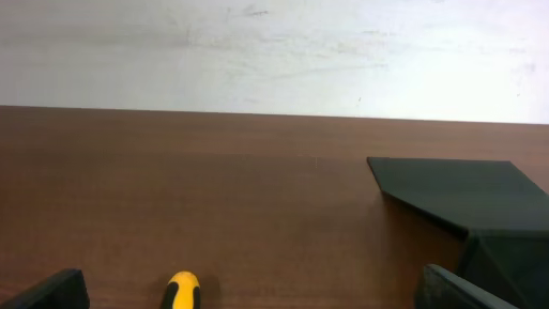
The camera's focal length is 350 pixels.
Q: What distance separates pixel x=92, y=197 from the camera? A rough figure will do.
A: 16 inches
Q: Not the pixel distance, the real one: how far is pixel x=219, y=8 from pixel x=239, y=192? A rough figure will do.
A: 12 inches
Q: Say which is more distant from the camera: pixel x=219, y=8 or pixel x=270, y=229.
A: pixel x=219, y=8
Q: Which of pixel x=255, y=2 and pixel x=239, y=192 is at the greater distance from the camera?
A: pixel x=255, y=2
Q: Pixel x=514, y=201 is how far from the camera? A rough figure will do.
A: 17 inches
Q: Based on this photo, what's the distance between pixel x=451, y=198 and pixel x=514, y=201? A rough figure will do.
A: 3 inches
